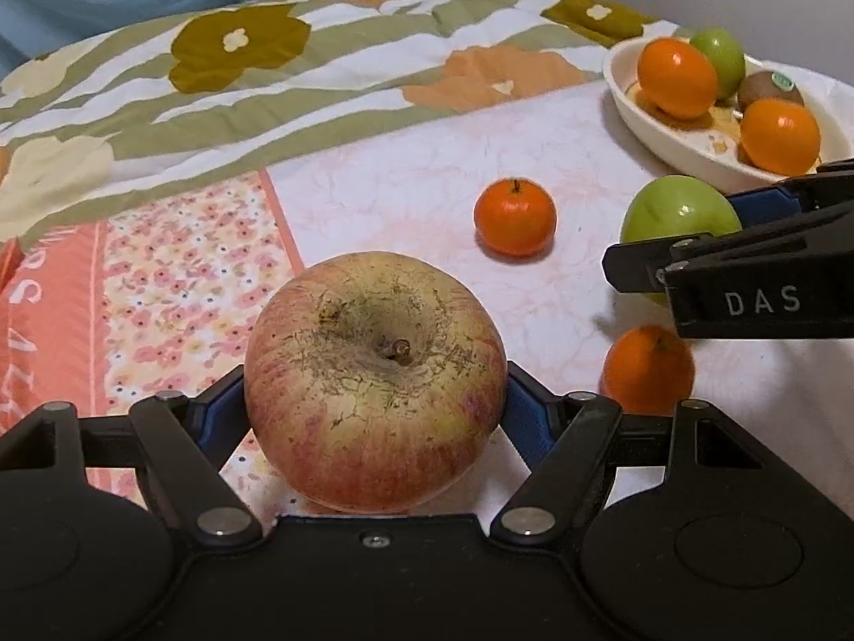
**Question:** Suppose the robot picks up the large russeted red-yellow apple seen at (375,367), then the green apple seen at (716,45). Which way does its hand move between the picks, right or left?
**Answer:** right

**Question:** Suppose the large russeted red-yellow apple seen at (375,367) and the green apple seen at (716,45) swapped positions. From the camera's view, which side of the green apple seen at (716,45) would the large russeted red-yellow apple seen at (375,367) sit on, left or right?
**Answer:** right

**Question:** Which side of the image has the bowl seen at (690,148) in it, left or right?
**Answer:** right

